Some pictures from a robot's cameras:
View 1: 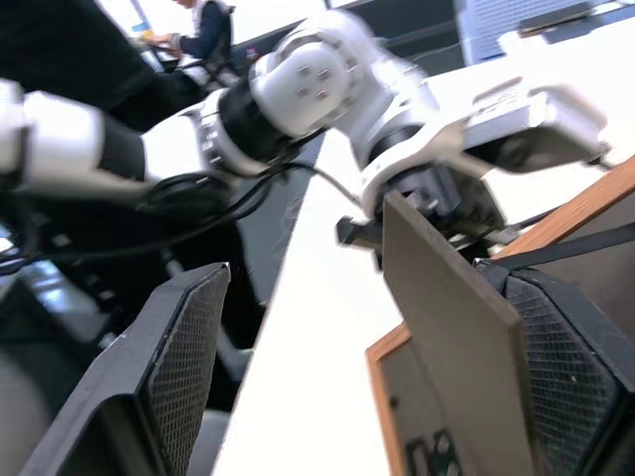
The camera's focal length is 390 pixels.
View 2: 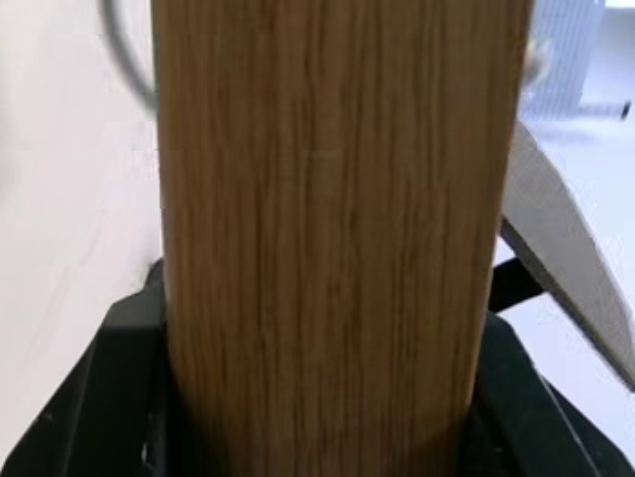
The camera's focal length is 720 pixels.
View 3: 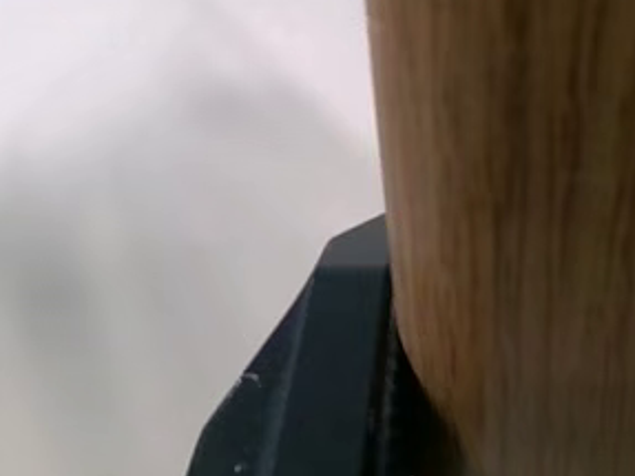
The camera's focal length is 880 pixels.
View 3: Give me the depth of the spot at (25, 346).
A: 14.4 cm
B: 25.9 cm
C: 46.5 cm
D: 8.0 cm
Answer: B
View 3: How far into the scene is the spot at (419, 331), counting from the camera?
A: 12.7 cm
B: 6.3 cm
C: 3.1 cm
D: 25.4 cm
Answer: B
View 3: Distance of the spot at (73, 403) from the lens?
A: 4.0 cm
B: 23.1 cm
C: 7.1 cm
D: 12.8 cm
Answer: B
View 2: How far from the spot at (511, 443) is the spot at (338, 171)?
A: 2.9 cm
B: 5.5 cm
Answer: A
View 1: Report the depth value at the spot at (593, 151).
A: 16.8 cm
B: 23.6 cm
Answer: A
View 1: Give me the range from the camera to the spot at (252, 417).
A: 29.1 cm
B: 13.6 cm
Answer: A
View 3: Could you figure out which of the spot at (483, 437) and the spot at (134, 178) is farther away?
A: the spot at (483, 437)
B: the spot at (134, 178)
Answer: B
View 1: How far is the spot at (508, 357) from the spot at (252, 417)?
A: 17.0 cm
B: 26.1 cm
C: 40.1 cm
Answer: B
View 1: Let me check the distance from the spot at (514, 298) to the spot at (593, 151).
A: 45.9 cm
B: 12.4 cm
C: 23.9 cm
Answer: B
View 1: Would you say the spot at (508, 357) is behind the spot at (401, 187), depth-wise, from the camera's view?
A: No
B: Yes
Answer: A
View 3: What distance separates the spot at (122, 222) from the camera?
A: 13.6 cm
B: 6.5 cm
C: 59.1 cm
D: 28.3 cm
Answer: D
